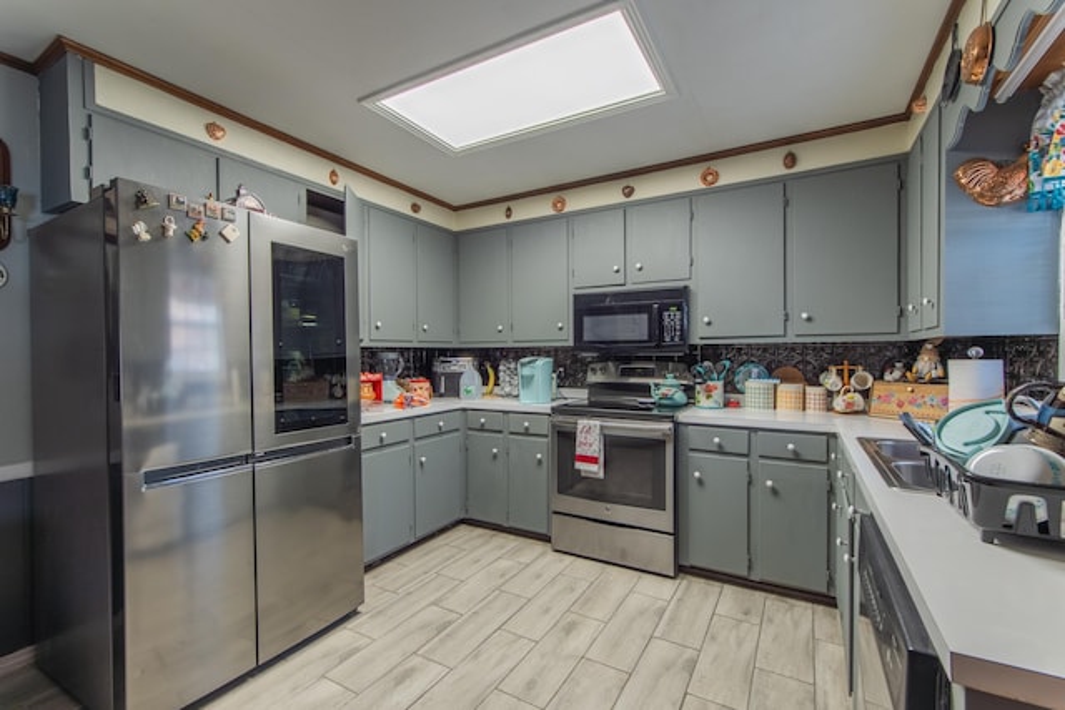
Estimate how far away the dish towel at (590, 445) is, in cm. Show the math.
Endpoints: (590, 419), (589, 477)
Actual size ~ 33.9 cm
Apparent size = sqrt((590 - 589)**2 + (477 - 419)**2) = 58 px
Focal length ~ 470 px
Distance from the camera = focal length * actual size / apparent size = 470 * 33.9 / 58 = 274.7 cm
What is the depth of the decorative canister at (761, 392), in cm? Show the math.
Endpoints: (744, 394), (776, 394)
Actual size ~ 18.8 cm
Apparent size = 776 - 744 = 32 px
Distance from the camera = focal length * actual size / apparent size = 470 * 18.8 / 32 = 276.1 cm
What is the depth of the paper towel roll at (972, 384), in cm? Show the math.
Endpoints: (947, 383), (1005, 383)
Actual size ~ 22.4 cm
Apparent size = 1005 - 947 = 58 px
Distance from the camera = focal length * actual size / apparent size = 470 * 22.4 / 58 = 181.5 cm
